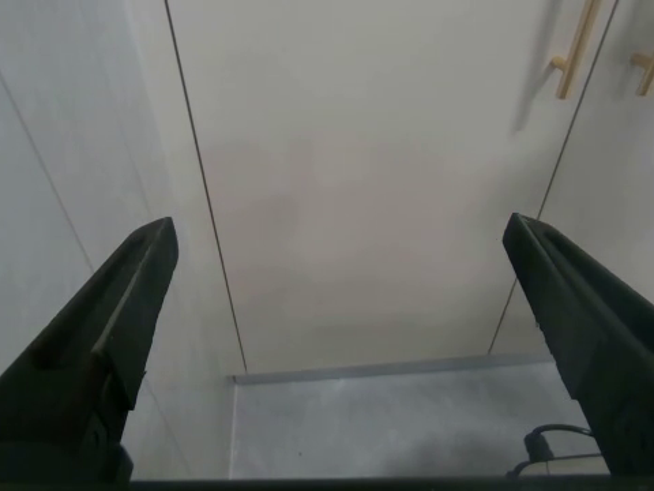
Ranking the spot at pixel (429, 401) and the spot at pixel (605, 53) by depth, the farther comes out as the spot at pixel (429, 401).
Ranking the spot at pixel (365, 115) and the spot at pixel (248, 21) by depth, the farther comes out as the spot at pixel (365, 115).
Ranking the spot at pixel (150, 147) and the spot at pixel (288, 250) by depth, the farther comes out as the spot at pixel (288, 250).
Seen from the camera, the spot at pixel (412, 60) lies at a depth of 410 millimeters.
Between the spot at pixel (365, 115) and the spot at pixel (288, 250), the distance is 191 millimeters.
